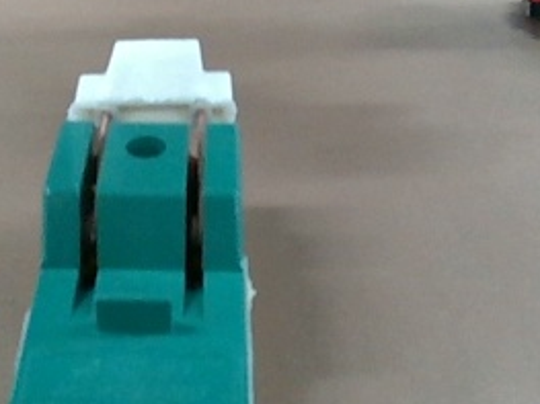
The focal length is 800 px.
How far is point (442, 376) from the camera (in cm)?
18.4
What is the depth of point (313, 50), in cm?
30.9
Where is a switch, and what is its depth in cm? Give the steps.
Pixel: (134, 372)
Opposite edges: (17, 358), (251, 358)
Apparent span = 251 - 17 = 234 px
Real span ~ 4.3 cm
Depth = focal length * real span / apparent span = 800 * 4.3 / 234 = 14.7 cm
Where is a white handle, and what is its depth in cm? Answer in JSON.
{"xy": [155, 85], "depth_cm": 19.3}
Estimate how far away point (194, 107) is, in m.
0.186
